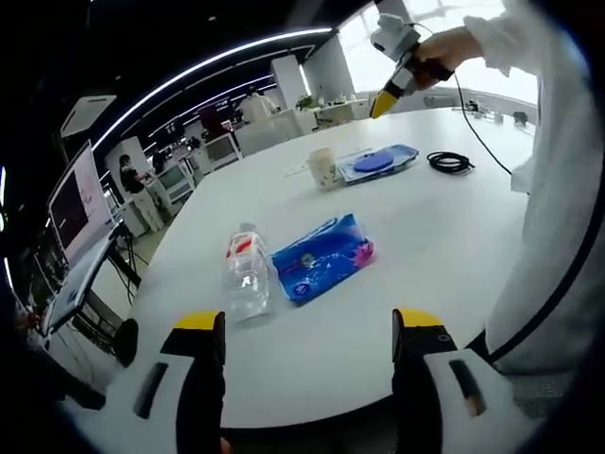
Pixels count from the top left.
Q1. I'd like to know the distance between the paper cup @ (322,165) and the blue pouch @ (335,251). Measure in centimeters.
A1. My estimate is 20.9 centimeters.

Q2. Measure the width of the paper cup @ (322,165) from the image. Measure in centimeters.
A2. Around 5.1 centimeters across.

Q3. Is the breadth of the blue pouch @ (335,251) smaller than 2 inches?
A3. no

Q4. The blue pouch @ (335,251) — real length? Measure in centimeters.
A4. I'd say 12.9 centimeters.

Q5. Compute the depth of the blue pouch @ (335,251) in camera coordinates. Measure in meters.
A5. Depth: 0.270 meters.

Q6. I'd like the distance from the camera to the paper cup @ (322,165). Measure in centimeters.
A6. Estimated at 40.6 centimeters.

